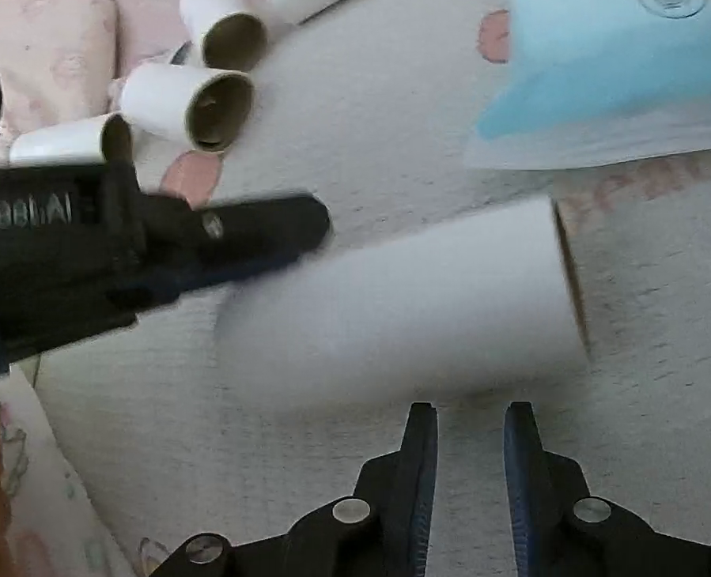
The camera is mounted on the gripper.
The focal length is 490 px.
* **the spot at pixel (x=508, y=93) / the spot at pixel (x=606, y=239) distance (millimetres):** 53
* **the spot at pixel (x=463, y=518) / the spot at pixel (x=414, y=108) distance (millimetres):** 153
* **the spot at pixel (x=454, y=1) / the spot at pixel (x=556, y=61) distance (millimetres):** 115
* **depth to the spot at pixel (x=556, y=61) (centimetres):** 11.6
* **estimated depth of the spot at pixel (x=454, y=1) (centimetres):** 20.3
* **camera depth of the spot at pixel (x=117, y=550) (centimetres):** 19.4
